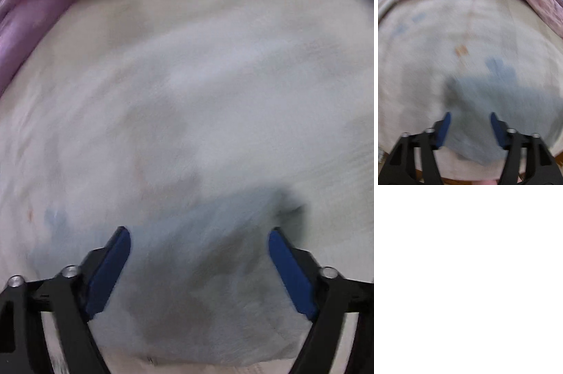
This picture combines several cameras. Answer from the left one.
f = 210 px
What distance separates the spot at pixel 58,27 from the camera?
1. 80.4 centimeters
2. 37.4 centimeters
2.
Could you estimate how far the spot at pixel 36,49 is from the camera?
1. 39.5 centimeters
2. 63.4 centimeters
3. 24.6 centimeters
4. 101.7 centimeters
1.
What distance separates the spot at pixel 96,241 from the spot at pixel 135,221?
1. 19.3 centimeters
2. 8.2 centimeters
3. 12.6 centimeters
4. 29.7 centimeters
2.
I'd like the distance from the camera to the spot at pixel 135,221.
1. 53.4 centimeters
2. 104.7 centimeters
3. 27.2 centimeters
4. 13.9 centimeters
3.
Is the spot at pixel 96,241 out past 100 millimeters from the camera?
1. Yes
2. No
1.
